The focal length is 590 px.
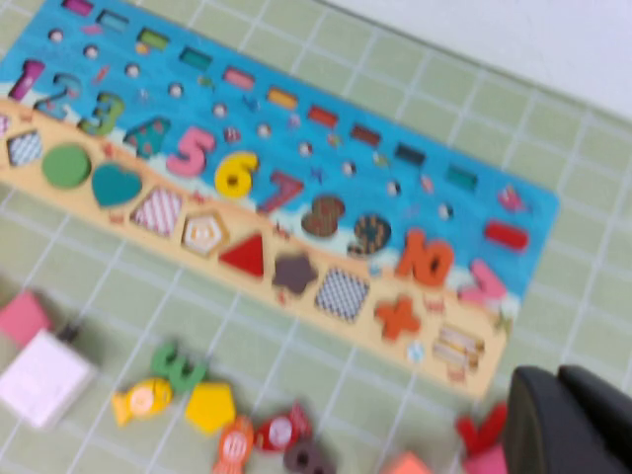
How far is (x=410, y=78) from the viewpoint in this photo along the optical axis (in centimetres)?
54.2

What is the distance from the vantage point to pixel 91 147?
48.9 cm

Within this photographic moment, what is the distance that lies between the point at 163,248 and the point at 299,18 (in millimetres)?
249

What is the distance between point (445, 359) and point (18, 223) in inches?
13.76

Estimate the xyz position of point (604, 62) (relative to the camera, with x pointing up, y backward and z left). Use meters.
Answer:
(0.150, -0.497, -0.245)

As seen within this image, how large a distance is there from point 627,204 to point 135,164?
0.416 metres

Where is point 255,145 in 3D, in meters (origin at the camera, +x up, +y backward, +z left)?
(0.083, -0.503, 0.045)

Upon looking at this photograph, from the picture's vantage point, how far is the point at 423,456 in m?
0.442

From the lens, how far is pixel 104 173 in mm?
483

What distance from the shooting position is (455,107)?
1.759 feet

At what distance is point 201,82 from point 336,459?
327mm

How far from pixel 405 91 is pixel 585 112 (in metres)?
0.162

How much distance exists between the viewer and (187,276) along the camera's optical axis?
1.537 feet

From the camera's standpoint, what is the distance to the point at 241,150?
0.500 metres

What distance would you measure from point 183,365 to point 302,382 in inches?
3.56

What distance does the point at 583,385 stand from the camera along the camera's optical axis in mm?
102

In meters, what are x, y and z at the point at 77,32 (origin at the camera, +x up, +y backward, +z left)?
(0.183, -0.518, 0.199)

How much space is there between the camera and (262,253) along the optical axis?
47.6 centimetres
